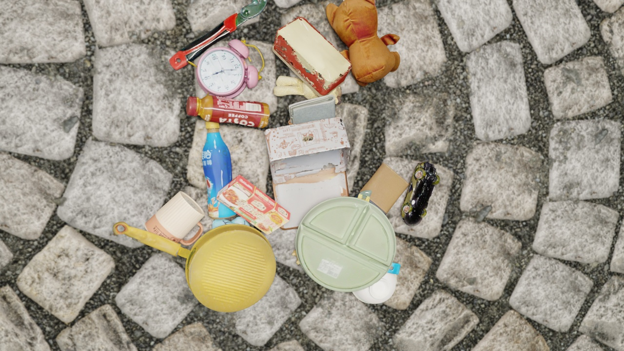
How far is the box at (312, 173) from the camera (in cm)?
101.7
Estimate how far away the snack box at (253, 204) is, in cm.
98.0
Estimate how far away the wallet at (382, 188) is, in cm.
106.9
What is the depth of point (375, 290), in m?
1.040
